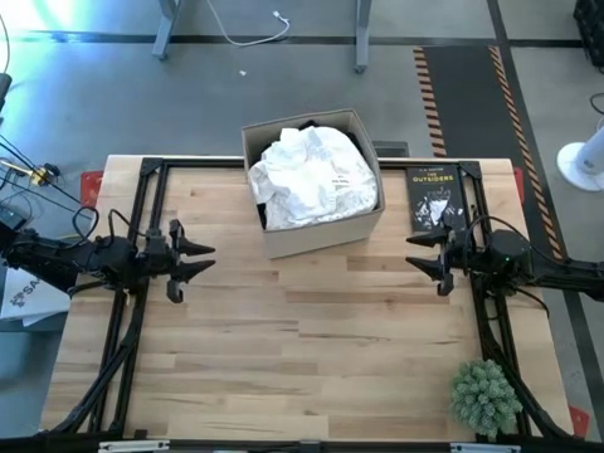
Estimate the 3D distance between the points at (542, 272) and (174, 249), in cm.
79.2
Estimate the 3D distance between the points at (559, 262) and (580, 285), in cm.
10.3
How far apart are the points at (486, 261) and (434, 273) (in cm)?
11.0
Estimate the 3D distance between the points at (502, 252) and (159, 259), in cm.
68.6
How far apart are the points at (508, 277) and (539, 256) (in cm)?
7.7
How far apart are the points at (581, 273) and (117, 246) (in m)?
0.964
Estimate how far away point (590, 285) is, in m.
0.905
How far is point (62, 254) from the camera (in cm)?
87.0
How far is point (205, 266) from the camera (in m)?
0.869
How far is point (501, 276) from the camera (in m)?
0.908
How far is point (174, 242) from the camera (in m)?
0.880
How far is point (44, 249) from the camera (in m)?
0.875
